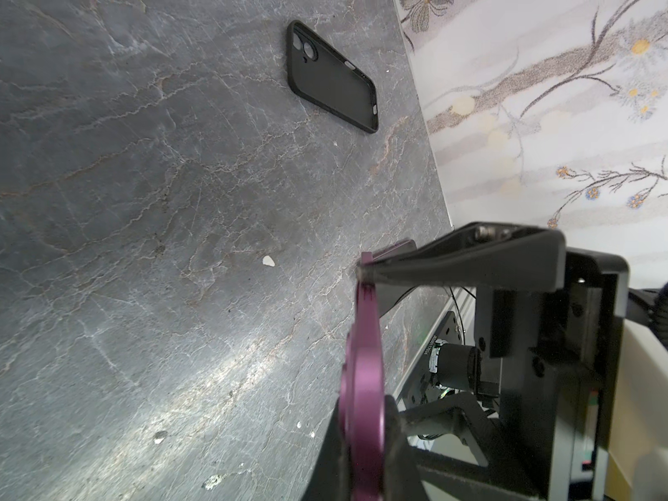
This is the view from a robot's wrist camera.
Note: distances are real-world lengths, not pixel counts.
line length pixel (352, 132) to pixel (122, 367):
31.8cm
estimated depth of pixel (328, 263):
31.6cm
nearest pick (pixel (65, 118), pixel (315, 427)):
pixel (65, 118)
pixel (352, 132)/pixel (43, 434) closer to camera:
pixel (43, 434)
